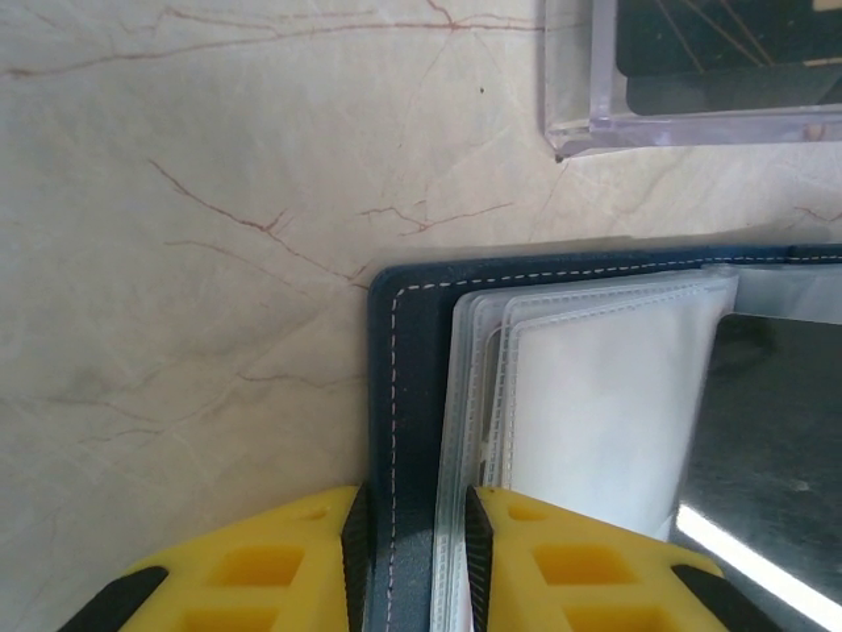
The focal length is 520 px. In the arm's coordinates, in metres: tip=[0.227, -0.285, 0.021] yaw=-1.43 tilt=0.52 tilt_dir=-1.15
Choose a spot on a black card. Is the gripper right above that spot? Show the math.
Black card: at (770, 448)
Where the gripper would land: (417, 513)
Error right in the image: about 0.070 m
Error up in the image: about 0.003 m
Image right, in the arm's axes = (cos(yaw), sin(yaw)) = (cos(-1.43), sin(-1.43)) = (0.140, -0.990)
Image up, in the arm's axes = (-sin(yaw), cos(yaw)) = (0.990, 0.140)
Move = error right * image right + error up * image up = 0.070 * (0.140, -0.990) + 0.003 * (0.990, 0.140) = (0.013, -0.069) m
New position = tip + move = (0.227, -0.285) + (0.013, -0.069) = (0.240, -0.354) m
Distance to move = sqrt(0.013^2 + (-0.069)^2) = 0.070 m
Lined up (within 0.02 m)? 0.070 >= 0.02, so no
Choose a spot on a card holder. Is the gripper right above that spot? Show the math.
Card holder: at (399, 395)
Where the gripper would land: (417, 513)
Error right in the image: about -0.003 m
Error up in the image: about 0.024 m
Image right, in the arm's axes = (cos(yaw), sin(yaw)) = (cos(-1.43), sin(-1.43)) = (0.140, -0.990)
Image up, in the arm's axes = (-sin(yaw), cos(yaw)) = (0.990, 0.140)
Move = error right * image right + error up * image up = -0.003 * (0.140, -0.990) + 0.024 * (0.990, 0.140) = (0.023, 0.006) m
New position = tip + move = (0.227, -0.285) + (0.023, 0.006) = (0.250, -0.279) m
Distance to move = sqrt(0.023^2 + 0.006^2) = 0.024 m
Lined up (within 0.02 m)? 0.024 >= 0.02, so no
